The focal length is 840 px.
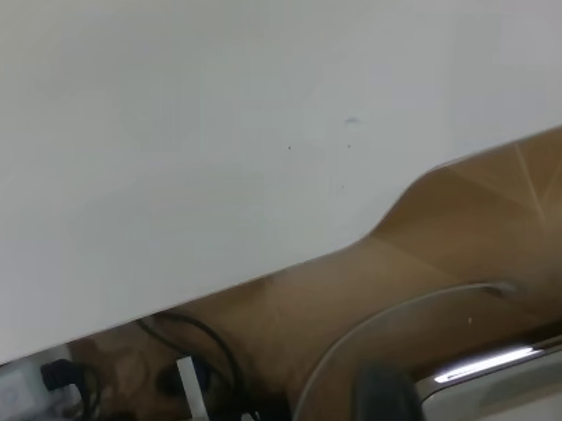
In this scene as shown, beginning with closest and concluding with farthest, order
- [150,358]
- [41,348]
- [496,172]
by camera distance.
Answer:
[41,348] → [150,358] → [496,172]

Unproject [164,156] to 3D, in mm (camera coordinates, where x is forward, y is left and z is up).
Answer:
(422, 59, 27)

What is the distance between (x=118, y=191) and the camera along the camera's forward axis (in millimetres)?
420

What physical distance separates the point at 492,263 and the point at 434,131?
2.968 feet

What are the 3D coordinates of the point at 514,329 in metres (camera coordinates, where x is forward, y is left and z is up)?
(1.292, -0.353, -0.181)

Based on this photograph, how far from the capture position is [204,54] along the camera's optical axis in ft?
1.404

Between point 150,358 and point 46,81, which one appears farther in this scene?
point 150,358

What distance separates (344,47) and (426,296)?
89.4cm

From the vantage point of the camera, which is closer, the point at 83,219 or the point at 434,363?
the point at 83,219

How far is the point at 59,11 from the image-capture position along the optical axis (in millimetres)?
425

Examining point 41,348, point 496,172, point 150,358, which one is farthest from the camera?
point 496,172

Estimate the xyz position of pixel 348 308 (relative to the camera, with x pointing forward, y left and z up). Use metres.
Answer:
(1.259, -0.101, -0.147)

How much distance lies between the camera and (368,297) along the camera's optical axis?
126.6cm

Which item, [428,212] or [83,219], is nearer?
[83,219]

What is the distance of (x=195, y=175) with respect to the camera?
1.387 feet

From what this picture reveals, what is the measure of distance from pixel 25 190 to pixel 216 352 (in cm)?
84.1

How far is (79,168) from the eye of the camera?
0.419 m

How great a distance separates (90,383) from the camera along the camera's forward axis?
1.059 metres

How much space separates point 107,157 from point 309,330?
2.826 ft

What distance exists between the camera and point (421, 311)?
1277 millimetres

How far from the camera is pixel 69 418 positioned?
39.78 inches

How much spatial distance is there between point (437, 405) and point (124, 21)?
82.8cm

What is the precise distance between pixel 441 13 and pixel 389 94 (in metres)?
0.049
